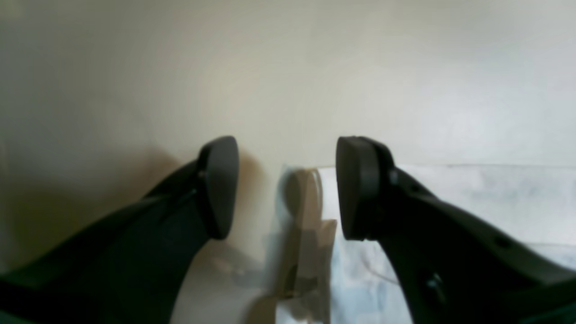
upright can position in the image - Not in view.
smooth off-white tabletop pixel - (288, 80)
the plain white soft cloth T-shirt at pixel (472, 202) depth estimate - 17 cm.
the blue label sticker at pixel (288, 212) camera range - Not found.
